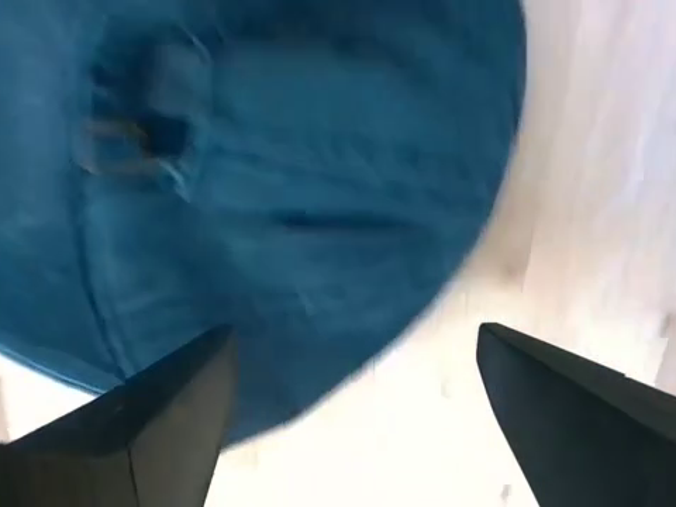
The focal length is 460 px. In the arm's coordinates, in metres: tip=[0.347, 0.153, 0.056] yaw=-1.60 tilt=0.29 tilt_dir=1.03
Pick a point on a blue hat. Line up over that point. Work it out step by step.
Blue hat: pixel (218, 161)
Spot straight below the gripper: (379, 277)
Offset right in the picture ≈ -0.056 m
Offset up in the picture ≈ 0.042 m
Picture right, in the arm's axes = (cos(yaw), sin(yaw)) = (cos(-1.60), sin(-1.60)) = (-0.029, -1.000)
Picture up, in the arm's axes = (-sin(yaw), cos(yaw)) = (1.000, -0.029)
Move = offset right × picture right + offset up × picture up = -0.056 × (-0.029, -1.000) + 0.042 × (1.000, -0.029) = (0.044, 0.055) m
Goal = tip + move = (0.347, 0.153) + (0.044, 0.055) = (0.391, 0.208) m
Distance to move = √(0.044² + 0.055²) = 0.070 m
Lined up already (within 0.02 m)? 0.070 ≥ 0.02, so no
